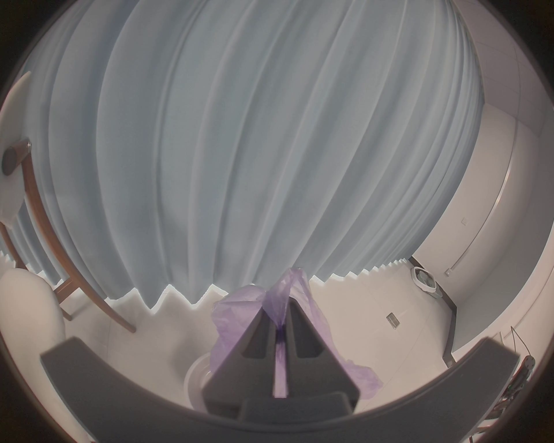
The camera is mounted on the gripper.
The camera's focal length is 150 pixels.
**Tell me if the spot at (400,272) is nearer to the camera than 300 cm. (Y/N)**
Y

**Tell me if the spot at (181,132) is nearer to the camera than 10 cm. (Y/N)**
N

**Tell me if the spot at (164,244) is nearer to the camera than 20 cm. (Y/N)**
N

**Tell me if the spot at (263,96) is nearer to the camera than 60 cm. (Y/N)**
Y

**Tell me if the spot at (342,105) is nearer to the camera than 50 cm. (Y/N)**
Y

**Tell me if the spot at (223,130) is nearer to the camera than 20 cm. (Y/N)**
N

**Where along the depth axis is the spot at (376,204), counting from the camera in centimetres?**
around 62.5 cm

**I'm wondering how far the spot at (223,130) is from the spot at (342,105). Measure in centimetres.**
around 31.8 cm

